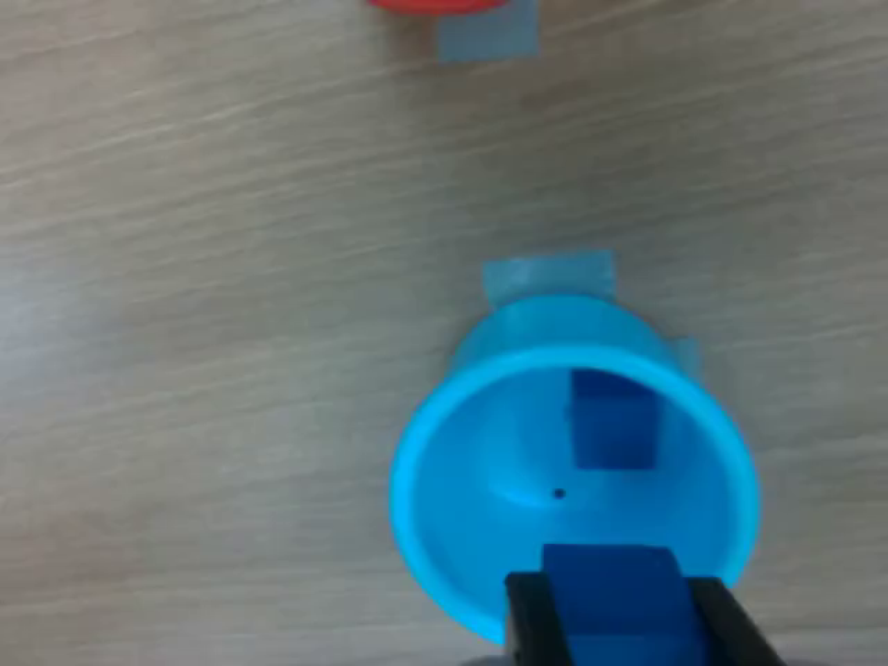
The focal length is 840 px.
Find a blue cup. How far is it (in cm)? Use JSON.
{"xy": [565, 430], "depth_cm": 30.4}
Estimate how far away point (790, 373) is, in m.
0.290
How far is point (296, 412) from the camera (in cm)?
31.7
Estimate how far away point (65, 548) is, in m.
0.352
